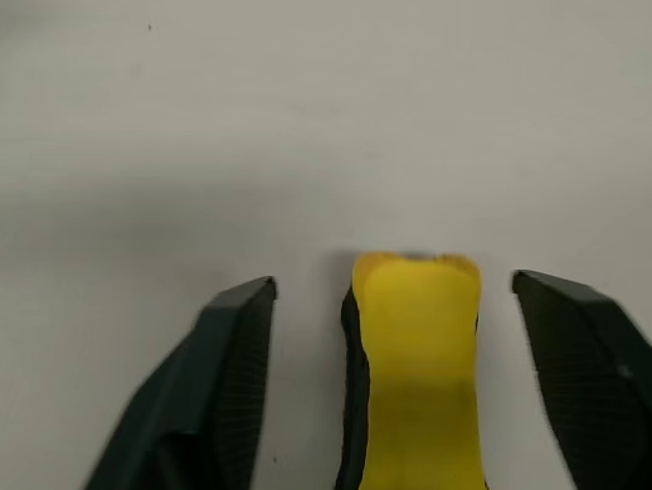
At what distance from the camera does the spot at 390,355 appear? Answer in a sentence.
Its depth is about 12.3 centimetres.

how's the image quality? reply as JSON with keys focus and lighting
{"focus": "soft", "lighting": "dim, with faint soft shadows"}

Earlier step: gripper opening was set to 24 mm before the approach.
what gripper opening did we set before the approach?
The gripper opening was set to 24 mm.

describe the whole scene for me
A yellow object with a dark side sits on a plain pale surface, running off the bottom of the frame. Two dark gripper fingers are open on either side of it. The rest of the surface is mostly empty apart from a few tiny specks.

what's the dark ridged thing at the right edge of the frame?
It looks like one of the gripper's own fingers.

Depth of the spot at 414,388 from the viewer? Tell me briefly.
12.0 centimetres.

